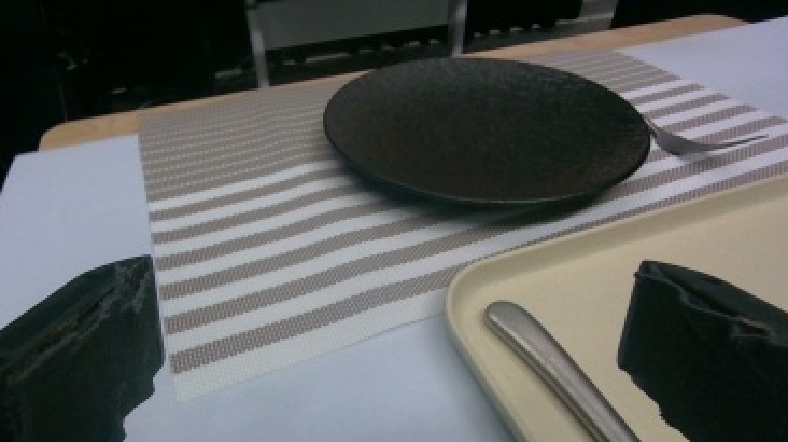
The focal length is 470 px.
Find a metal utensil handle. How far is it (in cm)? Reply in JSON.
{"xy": [515, 326], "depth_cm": 19.8}
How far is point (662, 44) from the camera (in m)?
0.466
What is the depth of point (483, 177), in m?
0.280
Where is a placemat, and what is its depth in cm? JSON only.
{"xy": [306, 261], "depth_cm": 24.4}
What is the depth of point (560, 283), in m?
0.221
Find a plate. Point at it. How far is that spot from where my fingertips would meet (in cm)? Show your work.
Where the fingertips would meet: pixel (389, 286), depth ≈ 11.2 cm
Plate: pixel (479, 132), depth ≈ 32.5 cm
Ahead = object depth - fingertip depth = 32.5 - 11.2 = 21.3 cm
Right of the fingertips ≈ 8.3 cm
Down from the fingertips ≈ -9.4 cm
Straight-line distance = √(ahead² + right² + down²) = √(21.3² + 8.3² + (-9.4)²) = 24.7 cm
